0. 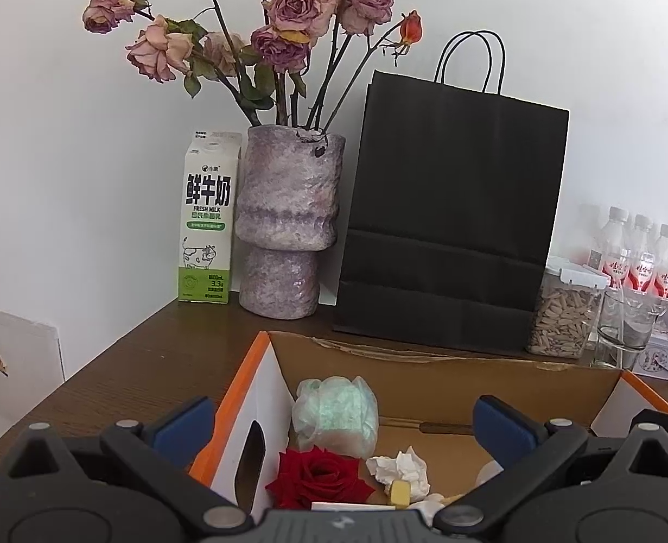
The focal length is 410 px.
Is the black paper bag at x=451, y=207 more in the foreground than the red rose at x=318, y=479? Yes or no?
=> No
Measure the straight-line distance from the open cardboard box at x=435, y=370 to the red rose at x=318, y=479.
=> ~0.137 m
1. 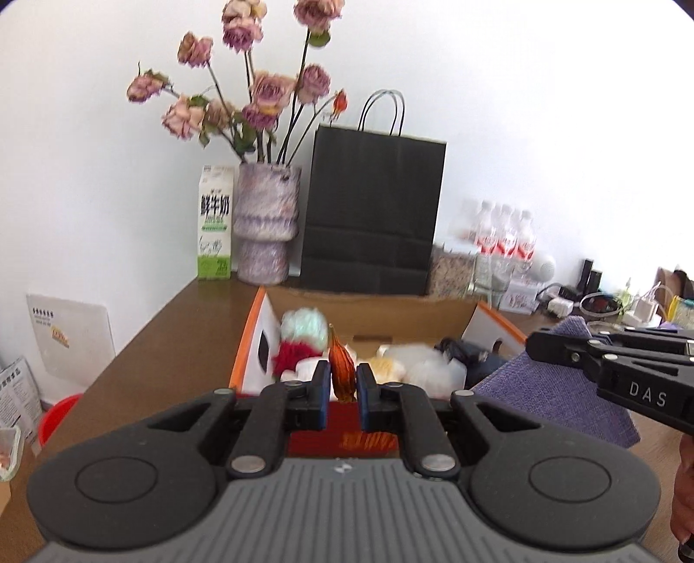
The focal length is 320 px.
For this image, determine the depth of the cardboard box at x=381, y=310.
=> ~0.458 m
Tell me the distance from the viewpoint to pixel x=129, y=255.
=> ~0.707 m
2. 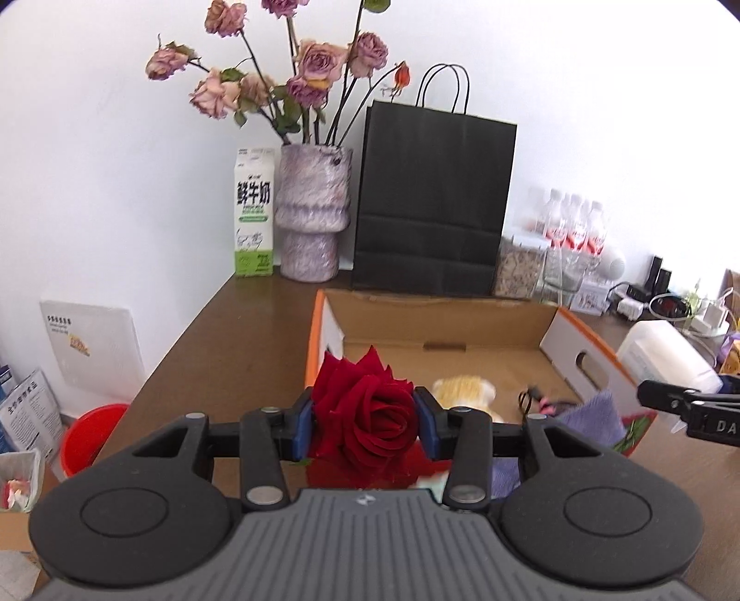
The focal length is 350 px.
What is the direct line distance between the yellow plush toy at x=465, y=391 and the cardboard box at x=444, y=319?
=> ~0.162 m
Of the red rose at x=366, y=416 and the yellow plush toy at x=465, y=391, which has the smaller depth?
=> The red rose
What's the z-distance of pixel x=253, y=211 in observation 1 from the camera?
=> ~0.578 m
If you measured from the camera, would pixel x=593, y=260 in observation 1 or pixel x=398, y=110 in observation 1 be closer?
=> Pixel x=398, y=110 in observation 1
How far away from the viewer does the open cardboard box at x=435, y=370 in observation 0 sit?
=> ~0.301 m
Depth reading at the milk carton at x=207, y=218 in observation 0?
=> ~0.511 m
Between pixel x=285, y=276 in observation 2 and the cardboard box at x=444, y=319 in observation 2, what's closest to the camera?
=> The cardboard box at x=444, y=319 in observation 2
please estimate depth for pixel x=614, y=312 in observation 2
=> ~0.628 m
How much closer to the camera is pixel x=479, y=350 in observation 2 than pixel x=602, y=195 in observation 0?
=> 0.092 m
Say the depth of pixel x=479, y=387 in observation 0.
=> ~0.304 m
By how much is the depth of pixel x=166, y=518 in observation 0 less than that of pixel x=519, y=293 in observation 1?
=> 0.594 m
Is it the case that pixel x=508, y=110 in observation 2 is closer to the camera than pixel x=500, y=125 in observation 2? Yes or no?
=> No
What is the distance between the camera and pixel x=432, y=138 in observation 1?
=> ~0.658 m
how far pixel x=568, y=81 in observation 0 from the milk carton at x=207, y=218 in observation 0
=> ~0.573 m
